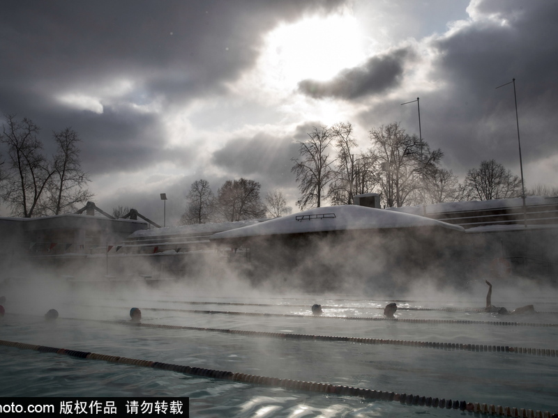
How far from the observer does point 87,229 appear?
25.6 m

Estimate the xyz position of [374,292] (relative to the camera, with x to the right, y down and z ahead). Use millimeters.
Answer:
(3268, 2892, 14446)

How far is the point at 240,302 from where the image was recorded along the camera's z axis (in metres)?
12.8

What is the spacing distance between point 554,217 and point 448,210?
3.94 meters

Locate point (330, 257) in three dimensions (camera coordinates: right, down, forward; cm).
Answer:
(193, 183, 1580)

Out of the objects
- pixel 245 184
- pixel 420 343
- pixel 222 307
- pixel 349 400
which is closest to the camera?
pixel 349 400

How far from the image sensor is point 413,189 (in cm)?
2638

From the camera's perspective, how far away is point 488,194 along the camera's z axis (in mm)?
30787

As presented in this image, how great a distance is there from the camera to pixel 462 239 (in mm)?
15218

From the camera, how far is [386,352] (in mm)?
5537

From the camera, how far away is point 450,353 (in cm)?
546

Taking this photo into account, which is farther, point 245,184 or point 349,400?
point 245,184

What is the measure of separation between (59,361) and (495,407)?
4.77 metres

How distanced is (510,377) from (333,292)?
35.8 feet

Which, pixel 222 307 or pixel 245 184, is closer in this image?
pixel 222 307

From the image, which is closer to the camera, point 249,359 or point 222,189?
point 249,359

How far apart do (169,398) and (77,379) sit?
129 centimetres

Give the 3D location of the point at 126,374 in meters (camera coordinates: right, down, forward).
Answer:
(-1.63, 1.77, 4.41)

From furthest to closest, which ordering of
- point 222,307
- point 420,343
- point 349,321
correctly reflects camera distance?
point 222,307, point 349,321, point 420,343

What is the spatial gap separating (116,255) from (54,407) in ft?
64.7

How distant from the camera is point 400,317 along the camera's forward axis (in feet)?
28.8

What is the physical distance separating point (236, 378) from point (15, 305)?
1130 cm

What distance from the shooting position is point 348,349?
575 centimetres
